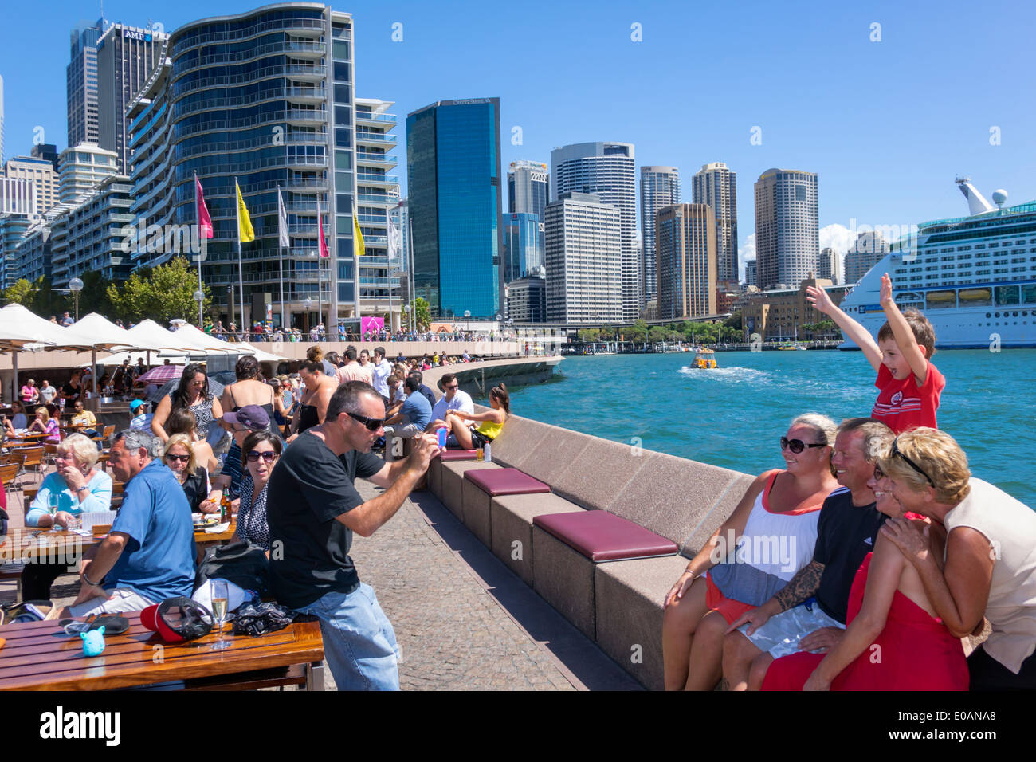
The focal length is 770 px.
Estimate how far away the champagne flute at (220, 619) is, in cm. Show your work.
Edges: (220, 579), (220, 649)
True span: about 31.6 cm
Span in pixels = 649 - 579 = 70 px
Depth = focal length * true span / span in pixels = 770 * 31.6 / 70 = 347.6 cm
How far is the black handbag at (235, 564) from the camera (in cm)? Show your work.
Edges: (196, 571), (268, 570)
True span: about 36.9 cm
Span in pixels = sqrt((268 - 196)^2 + (571 - 570)^2) = 72 px
Depth = focal length * true span / span in pixels = 770 * 36.9 / 72 = 394.6 cm
